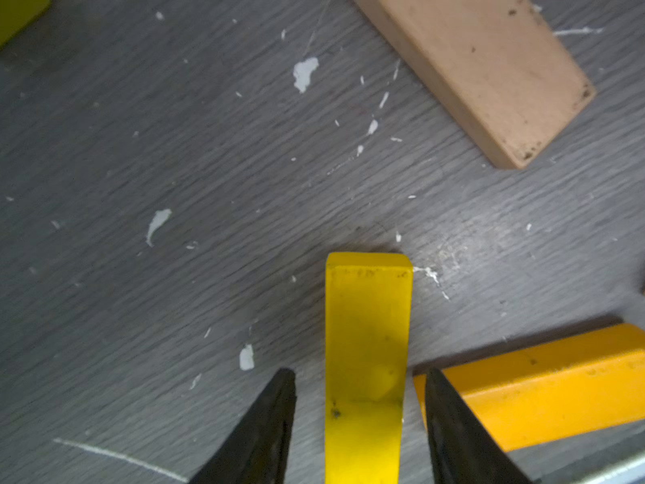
1. The distance from the gripper fingertips to the yellow block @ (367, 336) is what in cm?
The yellow block is 1.8 centimetres away.
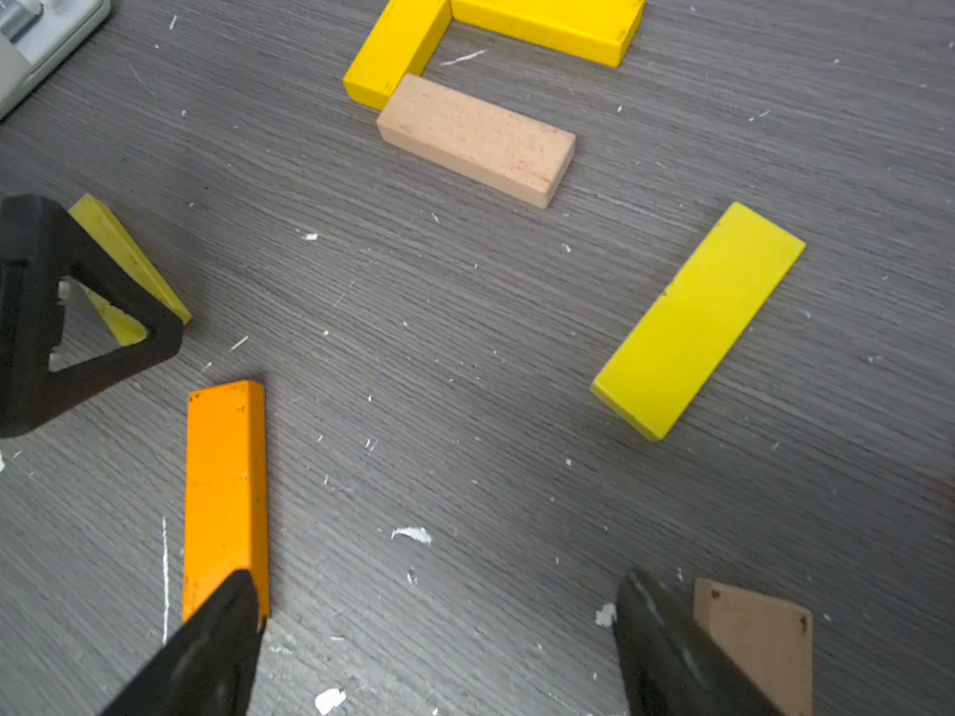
2. The distance from the gripper fingertips to the orange block @ (226, 489) is what in cm?
The orange block @ (226, 489) is 13.9 centimetres away.
